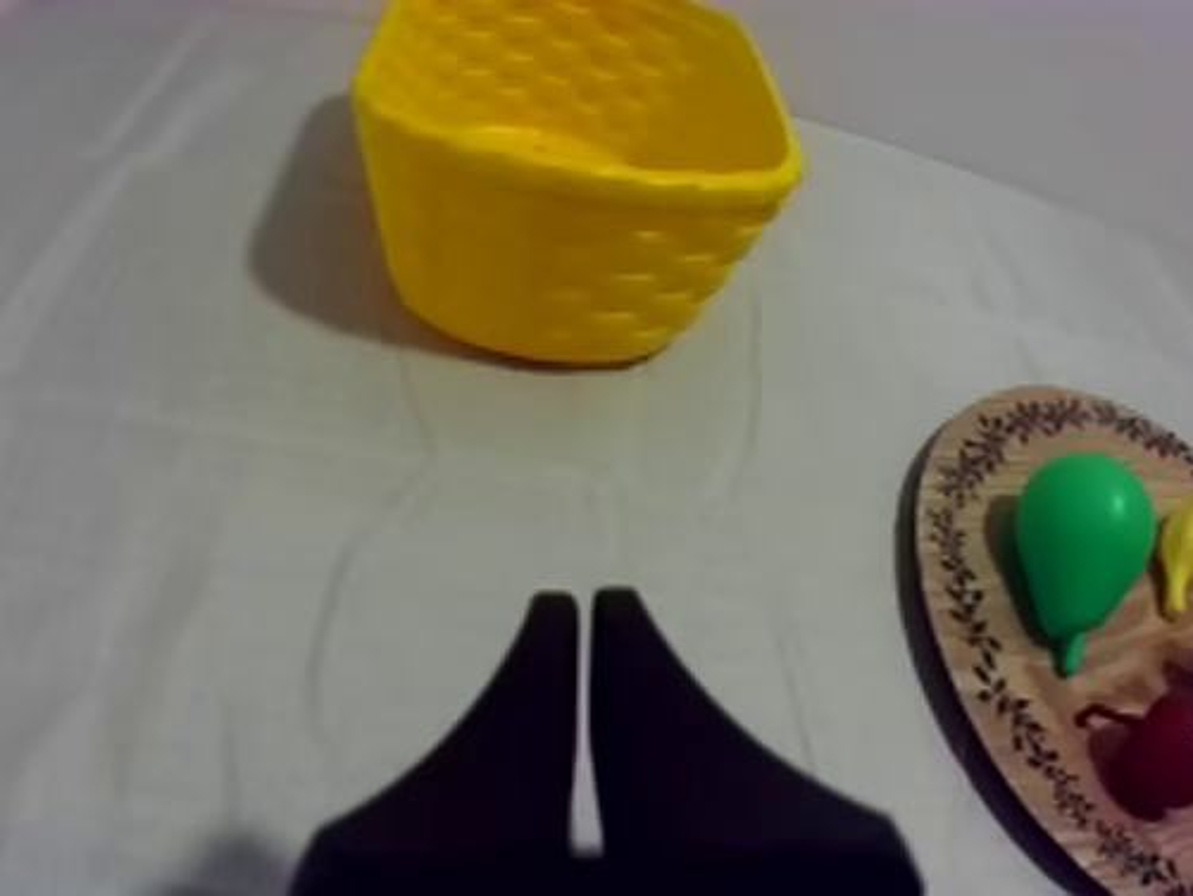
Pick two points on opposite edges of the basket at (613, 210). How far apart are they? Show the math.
Actual size ~ 17.6 cm
Opposite edges: (370, 181), (796, 181)
Size in pixels = 796 - 370 = 426 px
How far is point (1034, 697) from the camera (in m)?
0.343
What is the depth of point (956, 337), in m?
0.529
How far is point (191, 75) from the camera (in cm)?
55.7
